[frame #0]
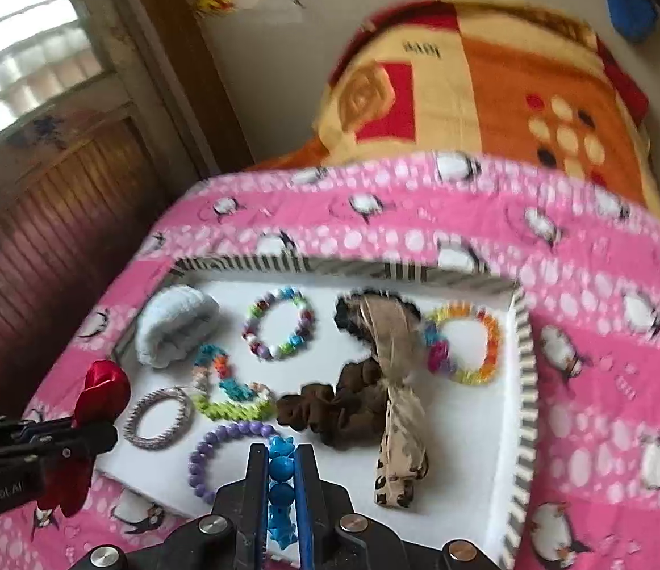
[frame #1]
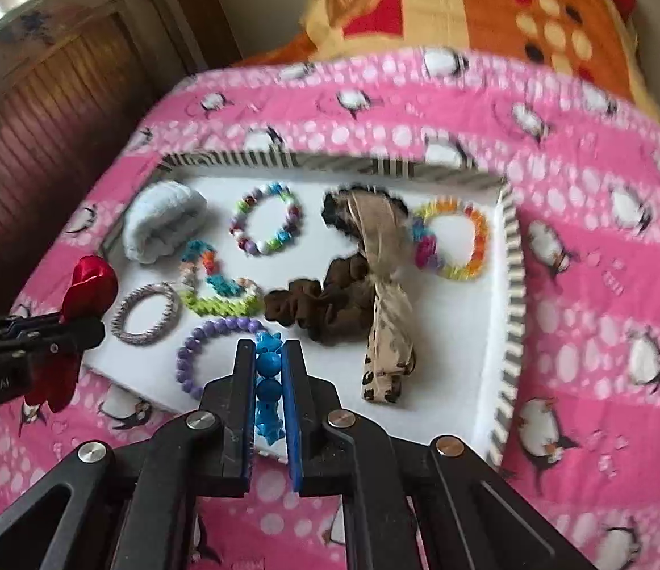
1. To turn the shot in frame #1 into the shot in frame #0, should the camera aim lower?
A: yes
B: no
B
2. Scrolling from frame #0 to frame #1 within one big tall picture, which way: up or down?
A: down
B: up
A
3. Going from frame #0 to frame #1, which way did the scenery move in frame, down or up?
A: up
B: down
A
